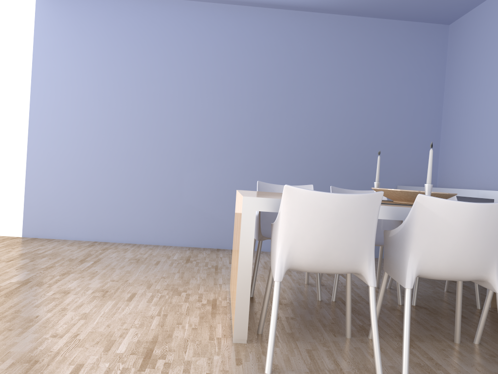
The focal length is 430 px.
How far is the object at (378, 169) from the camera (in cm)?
301.8
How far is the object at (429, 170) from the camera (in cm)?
226.0
